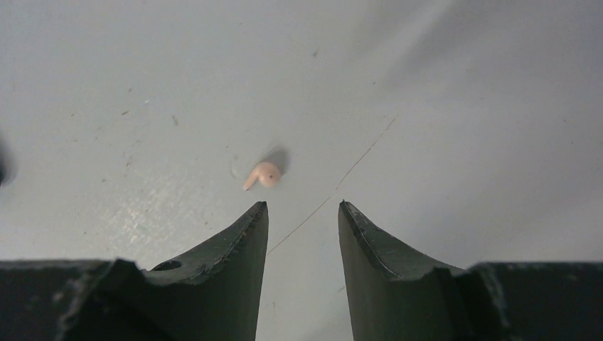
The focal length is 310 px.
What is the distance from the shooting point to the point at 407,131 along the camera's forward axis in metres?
0.200

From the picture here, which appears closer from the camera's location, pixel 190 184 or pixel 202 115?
pixel 202 115

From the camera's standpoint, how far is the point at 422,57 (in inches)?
7.17

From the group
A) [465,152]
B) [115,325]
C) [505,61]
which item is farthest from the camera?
[465,152]

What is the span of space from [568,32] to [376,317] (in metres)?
0.199

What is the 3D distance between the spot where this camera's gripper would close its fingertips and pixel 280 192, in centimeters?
8.0

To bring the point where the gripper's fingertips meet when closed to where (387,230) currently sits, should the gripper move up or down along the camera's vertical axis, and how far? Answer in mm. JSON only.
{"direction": "down", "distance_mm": 27}

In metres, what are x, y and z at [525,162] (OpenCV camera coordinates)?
(0.146, -0.006, 0.200)

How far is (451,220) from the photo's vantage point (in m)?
0.222

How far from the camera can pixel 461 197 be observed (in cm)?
21.4

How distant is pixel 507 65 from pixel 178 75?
20.5cm

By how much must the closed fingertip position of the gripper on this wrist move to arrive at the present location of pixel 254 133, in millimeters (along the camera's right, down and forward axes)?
(-33, -44, 62)

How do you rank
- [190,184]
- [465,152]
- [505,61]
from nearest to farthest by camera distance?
[505,61], [465,152], [190,184]

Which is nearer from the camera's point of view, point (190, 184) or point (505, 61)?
point (505, 61)

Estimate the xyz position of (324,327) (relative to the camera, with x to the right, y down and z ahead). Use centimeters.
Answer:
(1.9, 14.1, 27.7)

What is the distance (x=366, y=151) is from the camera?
208 millimetres

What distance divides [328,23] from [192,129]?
0.380 ft

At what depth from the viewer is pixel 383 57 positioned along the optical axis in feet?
0.606

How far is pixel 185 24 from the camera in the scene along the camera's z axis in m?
0.189

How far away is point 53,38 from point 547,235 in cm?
36.8

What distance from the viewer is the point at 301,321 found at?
27.7 cm

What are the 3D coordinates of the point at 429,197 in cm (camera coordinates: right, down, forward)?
(8.9, 1.8, 21.7)

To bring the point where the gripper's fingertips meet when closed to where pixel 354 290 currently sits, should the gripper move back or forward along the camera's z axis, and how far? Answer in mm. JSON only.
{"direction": "back", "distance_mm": 50}

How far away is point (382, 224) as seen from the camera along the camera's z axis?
9.01 inches

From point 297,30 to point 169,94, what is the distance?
97mm

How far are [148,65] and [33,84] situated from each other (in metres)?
0.091

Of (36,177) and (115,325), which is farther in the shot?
(36,177)
